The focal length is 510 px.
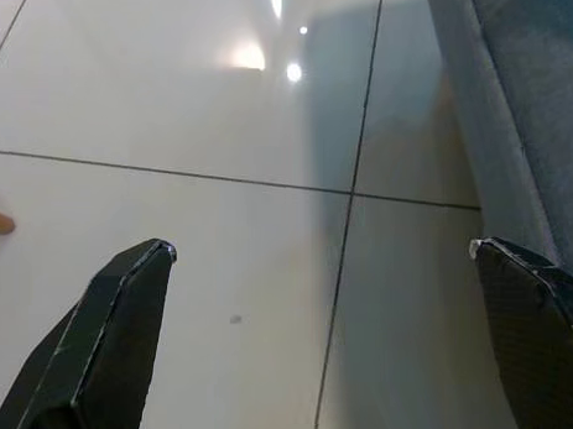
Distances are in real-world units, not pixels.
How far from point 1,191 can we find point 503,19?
64.9cm

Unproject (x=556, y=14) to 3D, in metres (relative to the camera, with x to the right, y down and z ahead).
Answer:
(0.153, -0.114, 0.282)

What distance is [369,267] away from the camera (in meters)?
0.58

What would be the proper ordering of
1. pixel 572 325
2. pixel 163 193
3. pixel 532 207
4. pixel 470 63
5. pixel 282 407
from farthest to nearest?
pixel 163 193 → pixel 282 407 → pixel 470 63 → pixel 532 207 → pixel 572 325

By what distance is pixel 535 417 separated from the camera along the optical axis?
0.281 feet

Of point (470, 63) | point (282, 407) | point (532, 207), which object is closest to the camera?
point (532, 207)

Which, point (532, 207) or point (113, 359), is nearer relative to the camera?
point (113, 359)

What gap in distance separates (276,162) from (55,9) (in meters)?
0.48

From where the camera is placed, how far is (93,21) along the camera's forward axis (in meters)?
0.79

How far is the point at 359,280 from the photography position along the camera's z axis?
1.883 feet

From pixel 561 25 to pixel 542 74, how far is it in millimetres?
30

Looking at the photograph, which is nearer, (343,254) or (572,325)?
(572,325)

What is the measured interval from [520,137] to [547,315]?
229mm

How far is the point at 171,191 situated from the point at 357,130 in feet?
0.84

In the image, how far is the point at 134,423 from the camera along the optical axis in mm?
86

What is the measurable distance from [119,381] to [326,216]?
54.2cm

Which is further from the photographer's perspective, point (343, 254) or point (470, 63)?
point (343, 254)

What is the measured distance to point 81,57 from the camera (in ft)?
2.54

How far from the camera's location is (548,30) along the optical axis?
282mm

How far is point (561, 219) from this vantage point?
254 mm

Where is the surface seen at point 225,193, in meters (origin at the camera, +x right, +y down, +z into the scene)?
(-0.077, -0.027, 0.639)

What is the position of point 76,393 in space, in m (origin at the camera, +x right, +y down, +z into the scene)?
(-0.028, 0.024, 0.068)

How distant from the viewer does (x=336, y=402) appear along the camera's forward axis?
1.677 ft
